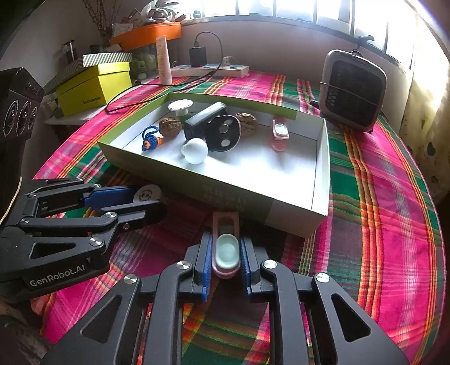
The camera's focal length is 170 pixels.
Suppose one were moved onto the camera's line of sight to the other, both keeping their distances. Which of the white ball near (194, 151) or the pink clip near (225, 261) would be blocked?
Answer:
The white ball.
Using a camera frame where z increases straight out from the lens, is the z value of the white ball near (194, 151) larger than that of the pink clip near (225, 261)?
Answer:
Yes.
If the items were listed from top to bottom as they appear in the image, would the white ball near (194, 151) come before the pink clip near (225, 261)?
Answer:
Yes.
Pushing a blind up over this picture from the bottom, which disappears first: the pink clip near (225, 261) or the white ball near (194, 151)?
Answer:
The pink clip.
